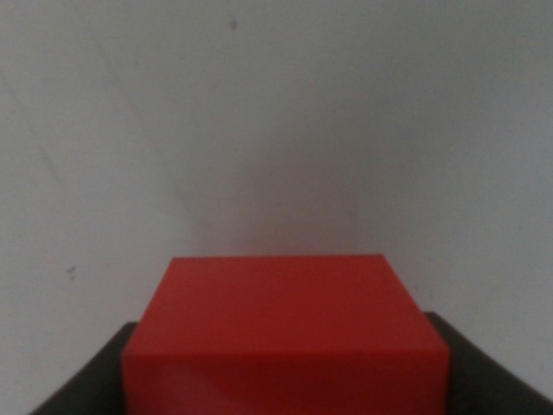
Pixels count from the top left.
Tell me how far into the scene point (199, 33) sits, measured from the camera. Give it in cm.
Approximately 15.3 centimetres

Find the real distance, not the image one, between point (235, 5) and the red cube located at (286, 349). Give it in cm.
Approximately 9.8 centimetres

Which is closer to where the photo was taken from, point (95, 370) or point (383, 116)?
Point (95, 370)

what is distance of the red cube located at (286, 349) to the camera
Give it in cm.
Approximately 9.3 centimetres

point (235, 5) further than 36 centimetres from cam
No

